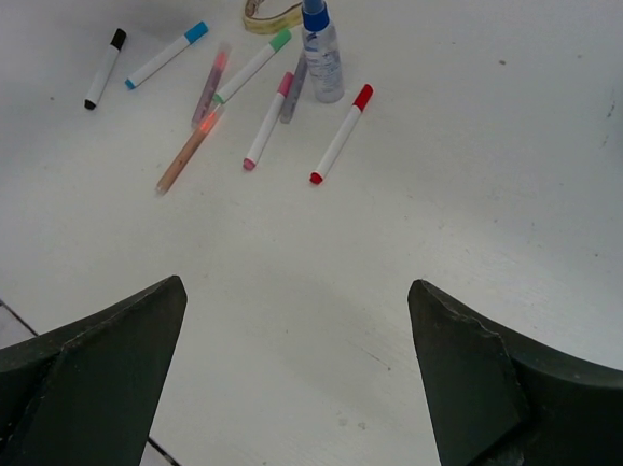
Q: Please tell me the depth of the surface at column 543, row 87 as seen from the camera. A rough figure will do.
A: Approximately 41 cm.
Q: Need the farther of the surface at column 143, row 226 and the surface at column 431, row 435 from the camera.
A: The surface at column 143, row 226.
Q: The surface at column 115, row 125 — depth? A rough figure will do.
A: Approximately 49 cm.
